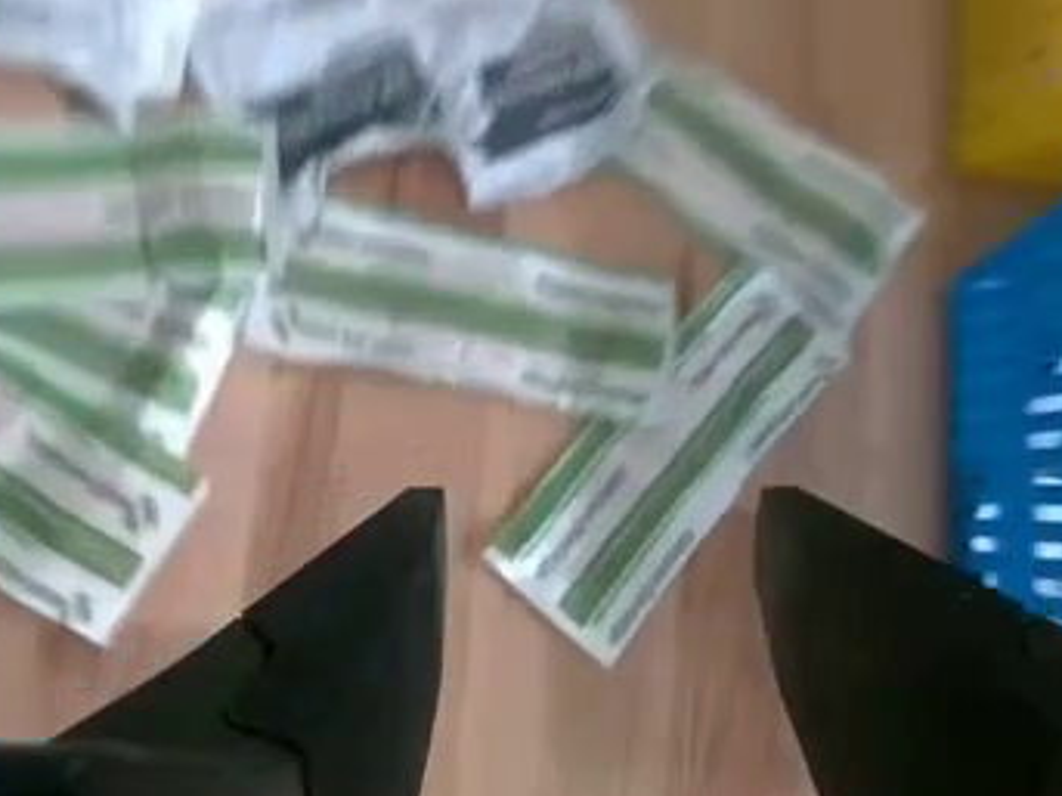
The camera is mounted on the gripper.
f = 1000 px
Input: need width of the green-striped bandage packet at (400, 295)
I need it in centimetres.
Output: around 3.1cm
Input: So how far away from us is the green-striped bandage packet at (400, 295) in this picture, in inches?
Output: around 7.9in
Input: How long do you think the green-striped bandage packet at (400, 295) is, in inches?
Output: around 3.2in
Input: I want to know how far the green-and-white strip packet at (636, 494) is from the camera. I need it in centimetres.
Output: around 20.8cm
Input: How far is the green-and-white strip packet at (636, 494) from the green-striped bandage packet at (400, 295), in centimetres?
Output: around 6.3cm
